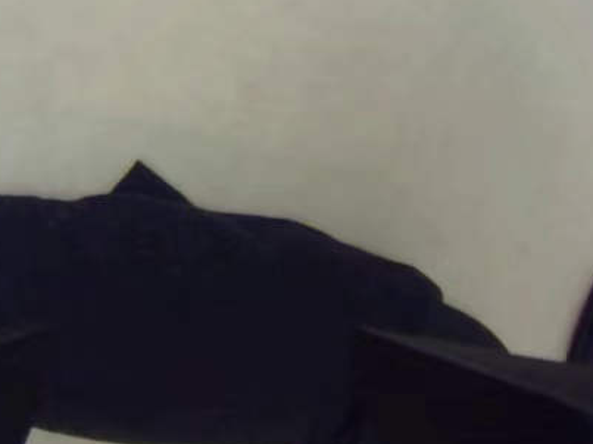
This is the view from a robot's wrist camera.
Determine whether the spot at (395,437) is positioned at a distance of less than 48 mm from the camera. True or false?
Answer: False.
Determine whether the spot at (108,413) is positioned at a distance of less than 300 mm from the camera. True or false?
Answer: True.
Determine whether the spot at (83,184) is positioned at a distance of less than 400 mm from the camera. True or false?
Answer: True.
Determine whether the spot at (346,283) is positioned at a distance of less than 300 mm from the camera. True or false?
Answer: True.
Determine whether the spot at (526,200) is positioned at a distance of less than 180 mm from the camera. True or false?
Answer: False.
